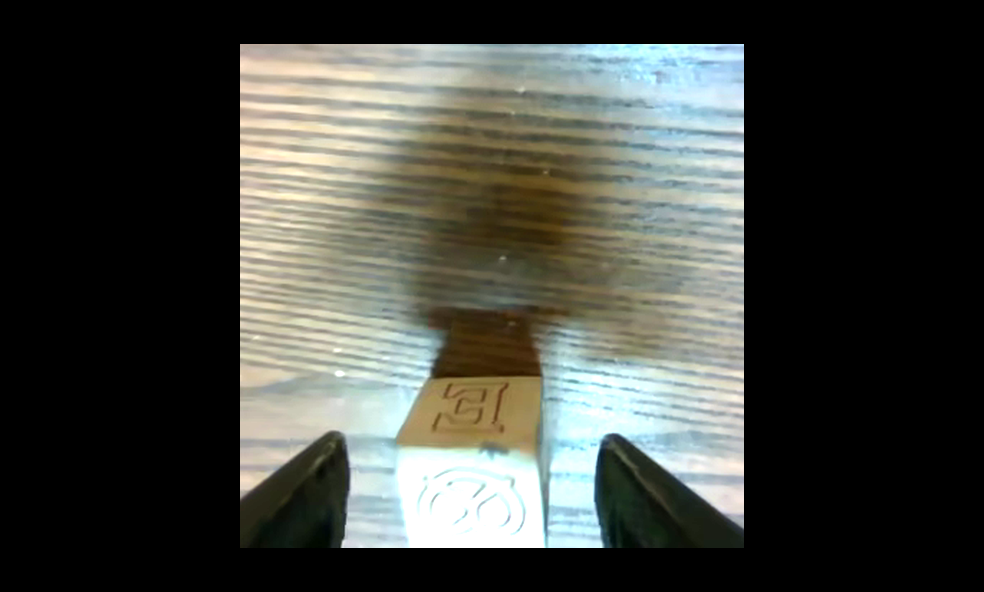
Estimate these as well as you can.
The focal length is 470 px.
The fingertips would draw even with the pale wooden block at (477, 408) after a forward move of 1.0 centimeters.
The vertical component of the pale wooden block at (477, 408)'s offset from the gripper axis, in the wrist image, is 0.5 centimeters up.
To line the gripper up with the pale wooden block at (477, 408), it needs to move 0.2 centimeters to the right.
